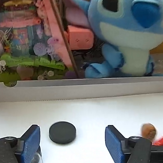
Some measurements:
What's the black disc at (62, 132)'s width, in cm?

3.3 cm

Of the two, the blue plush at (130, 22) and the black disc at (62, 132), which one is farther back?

the blue plush

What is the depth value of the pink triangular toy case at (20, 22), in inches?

10.7 in

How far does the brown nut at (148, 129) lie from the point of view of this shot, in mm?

230 mm

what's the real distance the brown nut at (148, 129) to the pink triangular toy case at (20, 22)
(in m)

0.233 m

